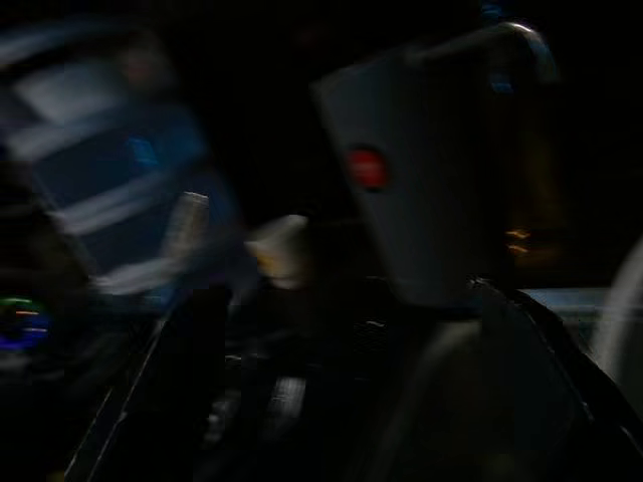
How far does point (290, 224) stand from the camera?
0.593 m

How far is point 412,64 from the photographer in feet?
1.027

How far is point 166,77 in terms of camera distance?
536mm

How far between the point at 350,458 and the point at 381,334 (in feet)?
0.466

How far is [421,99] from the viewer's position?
0.326 meters

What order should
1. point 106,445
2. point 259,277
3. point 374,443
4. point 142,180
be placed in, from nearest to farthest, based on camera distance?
point 106,445 < point 374,443 < point 142,180 < point 259,277

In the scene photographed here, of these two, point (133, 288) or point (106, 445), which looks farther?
point (133, 288)

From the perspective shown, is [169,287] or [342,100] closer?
[342,100]

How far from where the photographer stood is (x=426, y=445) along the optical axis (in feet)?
1.047

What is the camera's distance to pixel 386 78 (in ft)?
1.050

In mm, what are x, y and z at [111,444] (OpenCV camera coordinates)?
(-31, 31, 59)

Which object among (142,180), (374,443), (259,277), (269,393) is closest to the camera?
(374,443)

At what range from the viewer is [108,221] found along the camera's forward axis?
50.2 centimetres

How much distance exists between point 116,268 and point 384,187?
0.375 meters

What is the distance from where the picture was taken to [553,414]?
0.231 feet

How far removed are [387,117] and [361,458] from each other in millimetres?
271

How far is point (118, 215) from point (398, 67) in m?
0.382

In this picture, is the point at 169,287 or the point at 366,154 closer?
the point at 366,154

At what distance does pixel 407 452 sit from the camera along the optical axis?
0.316 m

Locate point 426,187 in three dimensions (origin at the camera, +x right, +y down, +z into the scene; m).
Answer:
(0.093, -0.041, 0.351)

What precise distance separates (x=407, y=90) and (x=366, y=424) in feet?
0.897

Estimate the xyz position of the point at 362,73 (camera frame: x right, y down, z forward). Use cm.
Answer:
(3.4, -12.8, 32.1)
